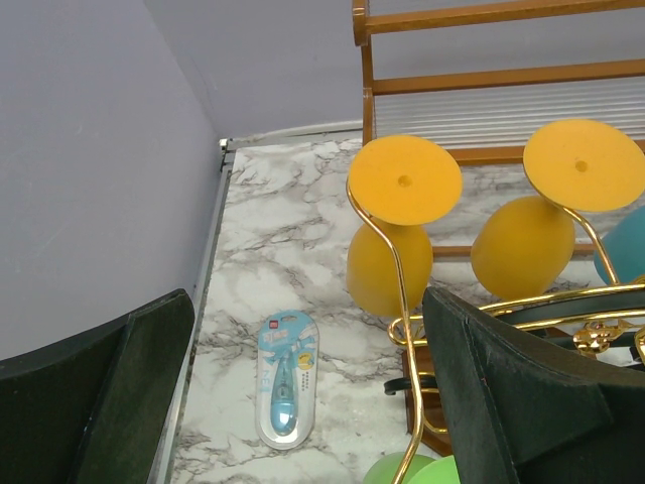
Looking through the camera, pixel (29, 74) is about 0.345 metres away.
Checking pixel (151, 445) against pixel (586, 127), the farther from the camera turns out to be pixel (586, 127).
Between pixel (235, 49) and the blue blister pack near (287, 378), the more distant from the lens is pixel (235, 49).
Between pixel (578, 293) and pixel (328, 381), the greater distance from the camera belongs to pixel (328, 381).
The range from the camera to pixel (446, 115) is 0.565 metres.
distance from pixel (446, 115) to the blue blister pack near (287, 378) is roughly 0.422 metres
